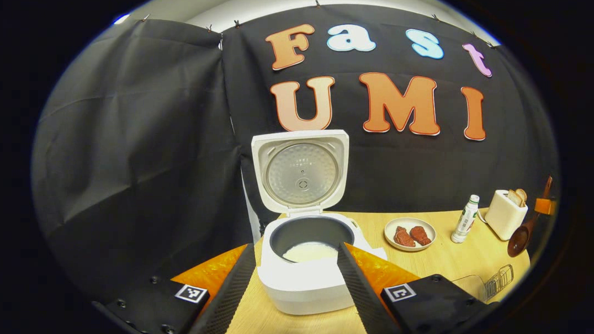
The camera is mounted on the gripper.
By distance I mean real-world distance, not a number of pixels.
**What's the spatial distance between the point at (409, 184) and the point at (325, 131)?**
51.2 centimetres

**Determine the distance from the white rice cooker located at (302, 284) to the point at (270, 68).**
103.4 centimetres

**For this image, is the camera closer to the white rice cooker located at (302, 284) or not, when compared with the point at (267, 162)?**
Yes

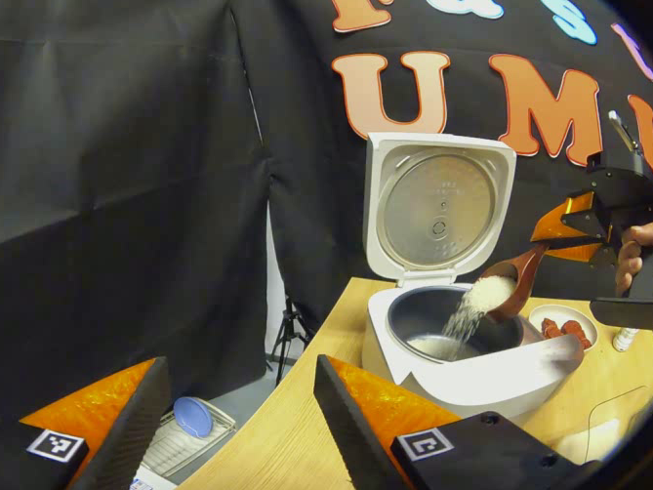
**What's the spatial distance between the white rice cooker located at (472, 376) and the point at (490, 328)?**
22.2 centimetres

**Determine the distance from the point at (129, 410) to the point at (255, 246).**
94.4 centimetres

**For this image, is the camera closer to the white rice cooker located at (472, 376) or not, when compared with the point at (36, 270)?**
Yes

